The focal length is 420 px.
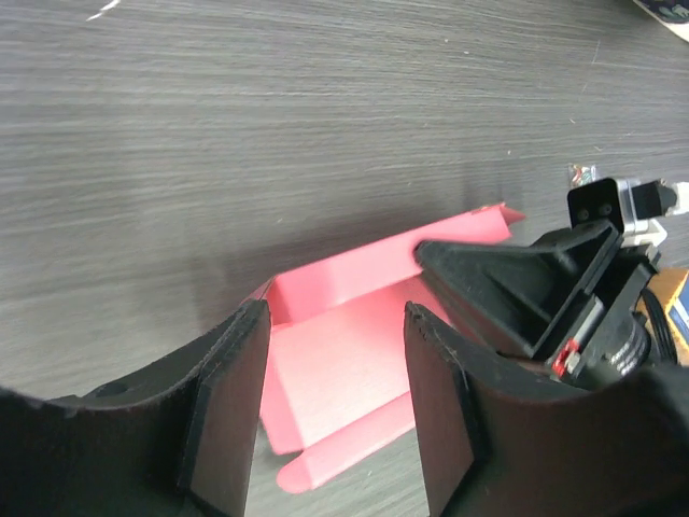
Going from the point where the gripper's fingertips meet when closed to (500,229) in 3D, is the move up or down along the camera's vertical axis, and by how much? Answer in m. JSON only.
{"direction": "up", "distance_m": 0.037}

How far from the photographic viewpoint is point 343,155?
0.954 feet

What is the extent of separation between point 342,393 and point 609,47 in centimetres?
43.5

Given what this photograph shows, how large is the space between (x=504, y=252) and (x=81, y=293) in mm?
228

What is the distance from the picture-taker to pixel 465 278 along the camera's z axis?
228 mm

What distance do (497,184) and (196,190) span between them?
9.75 inches

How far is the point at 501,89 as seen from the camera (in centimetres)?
35.9

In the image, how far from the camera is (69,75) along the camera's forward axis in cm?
21.4

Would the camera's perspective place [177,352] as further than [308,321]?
No

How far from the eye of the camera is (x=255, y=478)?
0.891 feet

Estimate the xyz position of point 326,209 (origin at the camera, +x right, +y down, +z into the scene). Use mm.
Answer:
(-13, -35, 286)

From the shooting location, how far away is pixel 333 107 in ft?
0.937

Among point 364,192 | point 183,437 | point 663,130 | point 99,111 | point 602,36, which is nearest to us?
point 183,437

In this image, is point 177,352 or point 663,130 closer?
point 177,352

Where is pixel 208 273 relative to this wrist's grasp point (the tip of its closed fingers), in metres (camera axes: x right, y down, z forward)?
(-0.078, -0.011, 0.102)

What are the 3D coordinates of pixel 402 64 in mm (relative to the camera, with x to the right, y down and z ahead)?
(42, -145, 310)

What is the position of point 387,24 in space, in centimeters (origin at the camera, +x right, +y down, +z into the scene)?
(3.0, -17.0, 30.2)

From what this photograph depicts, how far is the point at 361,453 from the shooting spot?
28.1 cm

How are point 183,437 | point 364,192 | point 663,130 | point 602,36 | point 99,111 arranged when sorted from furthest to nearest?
point 663,130
point 602,36
point 364,192
point 99,111
point 183,437

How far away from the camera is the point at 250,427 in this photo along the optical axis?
121 mm

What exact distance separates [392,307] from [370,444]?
3.73 inches

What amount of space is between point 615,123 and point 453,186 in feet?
0.775

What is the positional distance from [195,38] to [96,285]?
0.150m

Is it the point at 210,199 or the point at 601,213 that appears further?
the point at 601,213

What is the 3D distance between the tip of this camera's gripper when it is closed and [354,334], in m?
0.149

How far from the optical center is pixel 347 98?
290mm

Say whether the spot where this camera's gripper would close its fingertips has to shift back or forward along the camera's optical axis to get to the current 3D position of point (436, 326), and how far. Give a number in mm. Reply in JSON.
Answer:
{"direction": "back", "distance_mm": 33}
